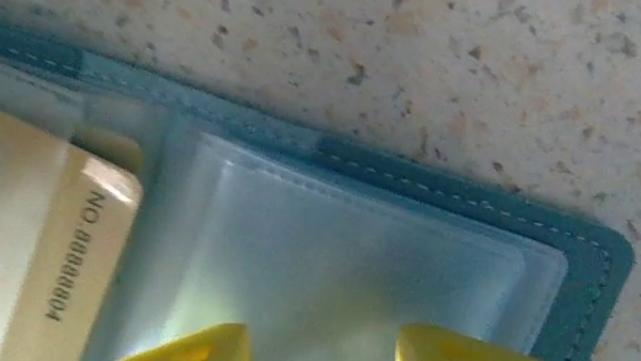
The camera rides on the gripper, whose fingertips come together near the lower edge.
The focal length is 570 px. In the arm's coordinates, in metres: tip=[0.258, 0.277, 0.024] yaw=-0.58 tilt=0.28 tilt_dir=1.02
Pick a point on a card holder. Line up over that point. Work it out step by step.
Card holder: pixel (430, 210)
Spot straight below the gripper: (323, 322)
Offset right in the picture ≈ 0.020 m
Offset up in the picture ≈ 0.020 m
Picture right, in the arm's axes = (cos(yaw), sin(yaw)) = (cos(-0.58), sin(-0.58)) = (0.836, -0.548)
Picture up, in the arm's axes = (-sin(yaw), cos(yaw)) = (0.548, 0.836)
Move = offset right × picture right + offset up × picture up = 0.020 × (0.836, -0.548) + 0.020 × (0.548, 0.836) = (0.028, 0.006) m
New position = tip + move = (0.258, 0.277) + (0.028, 0.006) = (0.286, 0.283) m
Distance to move = √(0.028² + 0.006²) = 0.029 m
Lined up before the move (within 0.02 m)? 0.029 ≥ 0.02, so no
